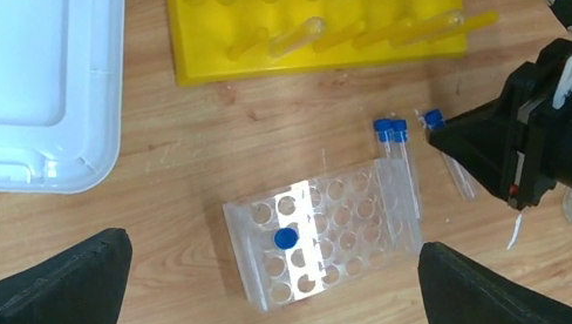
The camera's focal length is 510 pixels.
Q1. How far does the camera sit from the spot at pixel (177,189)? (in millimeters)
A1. 354

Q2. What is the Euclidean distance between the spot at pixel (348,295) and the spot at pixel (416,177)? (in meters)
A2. 0.109

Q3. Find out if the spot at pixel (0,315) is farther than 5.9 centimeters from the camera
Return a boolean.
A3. true

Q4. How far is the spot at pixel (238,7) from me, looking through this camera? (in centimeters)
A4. 35.2

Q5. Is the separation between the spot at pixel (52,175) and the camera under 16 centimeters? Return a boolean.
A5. false

